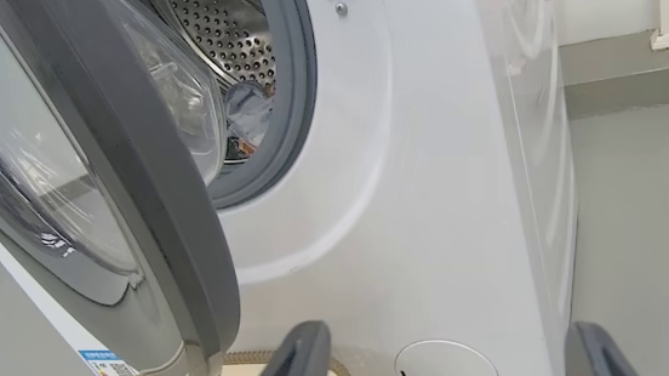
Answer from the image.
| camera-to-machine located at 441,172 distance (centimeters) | 45.7 |
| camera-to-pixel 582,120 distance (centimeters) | 115.2 |
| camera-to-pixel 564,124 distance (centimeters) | 75.1 |
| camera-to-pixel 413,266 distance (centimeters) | 51.5 |
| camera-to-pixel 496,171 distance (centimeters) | 44.0 |
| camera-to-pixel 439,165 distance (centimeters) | 45.6 |
